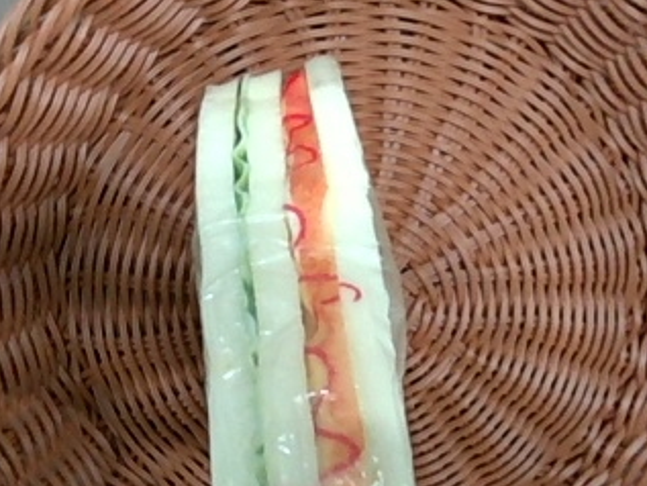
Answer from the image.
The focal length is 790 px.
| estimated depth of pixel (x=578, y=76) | 29.0 centimeters |
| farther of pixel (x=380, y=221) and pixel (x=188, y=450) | pixel (x=188, y=450) |
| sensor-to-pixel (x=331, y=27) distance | 27.7 centimeters |
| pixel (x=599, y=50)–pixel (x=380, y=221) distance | 10.7 centimeters |
